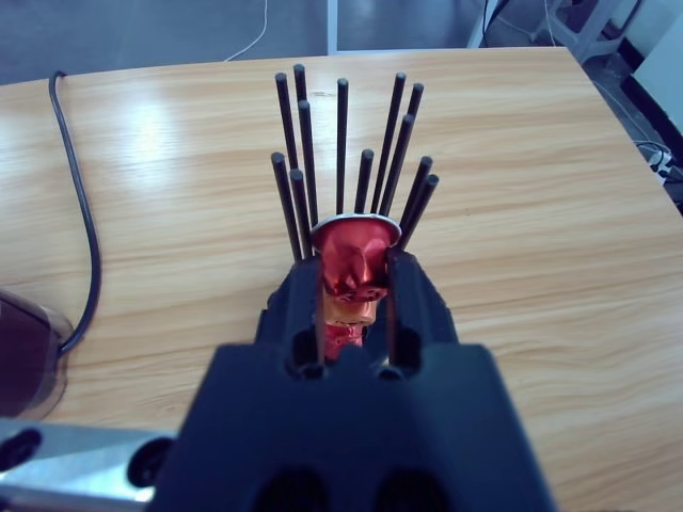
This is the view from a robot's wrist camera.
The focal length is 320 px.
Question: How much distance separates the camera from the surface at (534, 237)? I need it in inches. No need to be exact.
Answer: 13 in

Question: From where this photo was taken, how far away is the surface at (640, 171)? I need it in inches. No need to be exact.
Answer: 15 in

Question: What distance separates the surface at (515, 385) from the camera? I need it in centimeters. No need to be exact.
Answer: 26 cm

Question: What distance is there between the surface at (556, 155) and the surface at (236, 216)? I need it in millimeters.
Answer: 370 mm

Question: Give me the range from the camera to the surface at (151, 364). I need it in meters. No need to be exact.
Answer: 0.25 m

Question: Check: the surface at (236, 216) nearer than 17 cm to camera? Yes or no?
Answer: no

